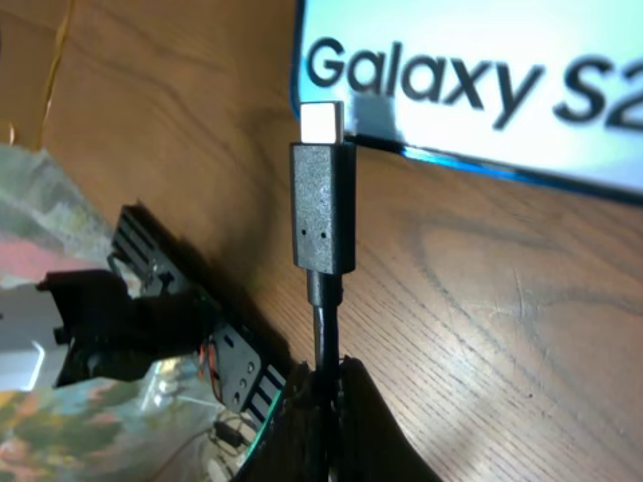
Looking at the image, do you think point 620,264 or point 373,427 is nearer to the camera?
point 373,427

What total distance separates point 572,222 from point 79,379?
0.354 metres

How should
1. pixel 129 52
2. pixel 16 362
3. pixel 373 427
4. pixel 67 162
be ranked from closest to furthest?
pixel 373 427
pixel 16 362
pixel 129 52
pixel 67 162

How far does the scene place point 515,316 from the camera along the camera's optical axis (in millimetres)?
277

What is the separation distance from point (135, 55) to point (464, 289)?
50.8 centimetres

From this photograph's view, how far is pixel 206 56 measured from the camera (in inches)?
18.48

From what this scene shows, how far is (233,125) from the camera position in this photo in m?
0.441

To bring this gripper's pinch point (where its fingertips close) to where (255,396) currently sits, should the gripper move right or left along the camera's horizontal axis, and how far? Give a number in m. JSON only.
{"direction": "left", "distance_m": 0.058}

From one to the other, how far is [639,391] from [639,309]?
4.5 cm

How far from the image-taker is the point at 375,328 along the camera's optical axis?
33.8 cm

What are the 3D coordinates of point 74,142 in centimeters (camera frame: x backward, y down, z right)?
(-66.4, -15.3, -38.3)

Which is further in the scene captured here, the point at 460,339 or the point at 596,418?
the point at 460,339

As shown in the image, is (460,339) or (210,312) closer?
(460,339)

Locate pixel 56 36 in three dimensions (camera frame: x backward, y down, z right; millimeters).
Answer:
(-692, -332, -430)

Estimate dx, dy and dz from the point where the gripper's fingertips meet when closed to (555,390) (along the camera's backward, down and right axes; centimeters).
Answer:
(-16.8, 5.6, 14.2)

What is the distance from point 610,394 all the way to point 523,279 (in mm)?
78

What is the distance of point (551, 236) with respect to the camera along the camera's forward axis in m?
0.265

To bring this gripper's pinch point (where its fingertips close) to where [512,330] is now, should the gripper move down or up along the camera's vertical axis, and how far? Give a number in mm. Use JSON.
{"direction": "down", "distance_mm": 23}

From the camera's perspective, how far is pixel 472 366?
29.3 centimetres

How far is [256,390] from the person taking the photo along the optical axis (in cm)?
38.9

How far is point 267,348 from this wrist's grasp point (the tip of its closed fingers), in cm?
31.5

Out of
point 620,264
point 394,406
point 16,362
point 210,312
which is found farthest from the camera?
point 210,312

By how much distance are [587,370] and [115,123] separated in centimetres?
59.7

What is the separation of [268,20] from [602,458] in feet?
1.408

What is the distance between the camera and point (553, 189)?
0.265 meters

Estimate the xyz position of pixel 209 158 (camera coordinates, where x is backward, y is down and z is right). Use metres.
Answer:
(-0.464, -0.088, -0.120)

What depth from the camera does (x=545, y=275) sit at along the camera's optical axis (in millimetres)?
267
